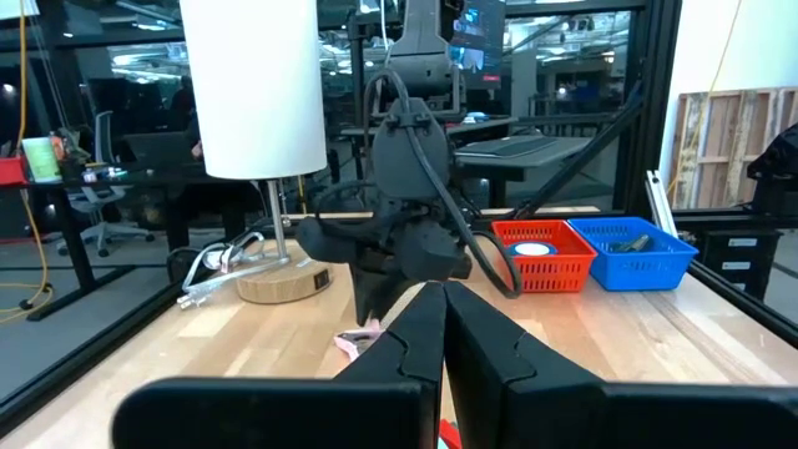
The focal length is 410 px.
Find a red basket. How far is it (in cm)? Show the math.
Location: (552, 273)
Opposite edges: (513, 256), (595, 256)
Apparent size = 595 - 513 = 82 px
Physical size: about 10.3 cm
Depth = focal length * physical size / apparent size = 410 * 10.3 / 82 = 51.5 cm
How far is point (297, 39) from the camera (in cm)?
45.9
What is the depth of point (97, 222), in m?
3.522
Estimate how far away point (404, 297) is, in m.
0.537
